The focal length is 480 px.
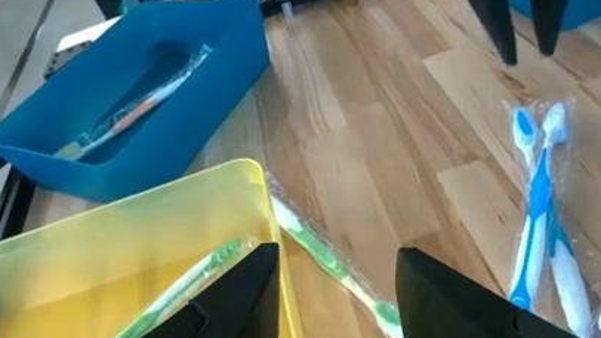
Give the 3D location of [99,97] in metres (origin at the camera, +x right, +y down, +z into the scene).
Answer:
(-0.228, -0.081, 0.544)

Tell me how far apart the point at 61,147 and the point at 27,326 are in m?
0.216

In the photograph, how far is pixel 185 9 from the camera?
1.812ft

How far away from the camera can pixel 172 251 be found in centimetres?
36.3

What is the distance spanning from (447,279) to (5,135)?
49.0 cm

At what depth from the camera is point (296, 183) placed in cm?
39.1

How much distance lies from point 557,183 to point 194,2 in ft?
1.353

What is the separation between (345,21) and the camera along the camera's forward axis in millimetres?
560

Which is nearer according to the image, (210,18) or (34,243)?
(34,243)

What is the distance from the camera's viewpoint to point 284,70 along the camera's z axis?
1.706 feet

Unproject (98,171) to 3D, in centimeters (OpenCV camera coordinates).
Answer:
(-15.5, 0.2, 36.5)

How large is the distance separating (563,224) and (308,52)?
32.7 cm

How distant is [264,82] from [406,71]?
0.149 m

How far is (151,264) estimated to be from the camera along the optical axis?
0.364m

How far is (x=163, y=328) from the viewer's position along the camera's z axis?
6.7 centimetres

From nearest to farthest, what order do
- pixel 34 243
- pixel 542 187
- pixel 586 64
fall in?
pixel 542 187, pixel 34 243, pixel 586 64

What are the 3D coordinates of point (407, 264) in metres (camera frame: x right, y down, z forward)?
(0.022, 0.019, 0.096)

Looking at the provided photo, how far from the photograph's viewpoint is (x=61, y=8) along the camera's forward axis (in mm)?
3590

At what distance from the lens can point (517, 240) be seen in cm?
29.6

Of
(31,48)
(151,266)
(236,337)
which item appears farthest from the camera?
(31,48)

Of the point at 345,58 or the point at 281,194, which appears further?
the point at 345,58

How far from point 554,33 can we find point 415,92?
17.2 cm

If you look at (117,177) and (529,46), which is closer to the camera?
(117,177)
